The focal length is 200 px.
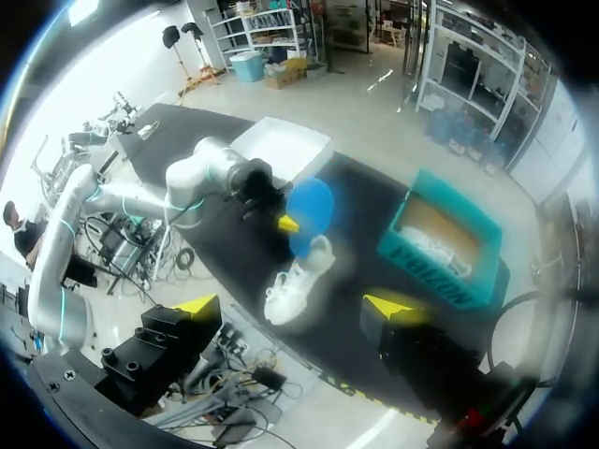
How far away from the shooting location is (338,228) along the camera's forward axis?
0.653m

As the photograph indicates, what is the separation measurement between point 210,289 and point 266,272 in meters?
1.026

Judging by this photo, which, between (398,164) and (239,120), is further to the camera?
(398,164)

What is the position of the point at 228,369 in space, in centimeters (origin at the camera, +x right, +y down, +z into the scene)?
(-41.6, 92.7, 98.3)

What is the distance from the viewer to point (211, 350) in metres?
1.013

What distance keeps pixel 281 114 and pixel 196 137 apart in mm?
1648

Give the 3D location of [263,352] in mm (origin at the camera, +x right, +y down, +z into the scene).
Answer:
(-186, 788, 1051)

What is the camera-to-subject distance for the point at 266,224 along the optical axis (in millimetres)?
702

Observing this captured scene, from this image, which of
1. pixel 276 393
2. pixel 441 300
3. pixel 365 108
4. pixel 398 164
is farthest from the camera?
pixel 365 108

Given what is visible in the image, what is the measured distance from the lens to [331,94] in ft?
7.975

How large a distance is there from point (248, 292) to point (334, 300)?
0.273m

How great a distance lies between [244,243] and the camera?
681 millimetres

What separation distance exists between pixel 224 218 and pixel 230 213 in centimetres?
3.2

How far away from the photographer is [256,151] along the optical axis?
0.871m

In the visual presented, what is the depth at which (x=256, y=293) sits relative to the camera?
59.8cm

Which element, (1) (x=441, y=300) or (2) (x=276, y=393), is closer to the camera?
(1) (x=441, y=300)

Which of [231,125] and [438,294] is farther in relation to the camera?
[231,125]

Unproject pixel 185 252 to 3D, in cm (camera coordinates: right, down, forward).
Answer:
(-96.4, 22.8, 158.2)

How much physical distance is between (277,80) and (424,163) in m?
2.467

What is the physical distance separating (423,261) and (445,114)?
6.977 feet

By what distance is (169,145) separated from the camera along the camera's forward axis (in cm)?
109.7

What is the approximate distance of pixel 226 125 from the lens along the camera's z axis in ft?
3.436

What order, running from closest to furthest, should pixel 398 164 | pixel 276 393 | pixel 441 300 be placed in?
pixel 441 300
pixel 276 393
pixel 398 164
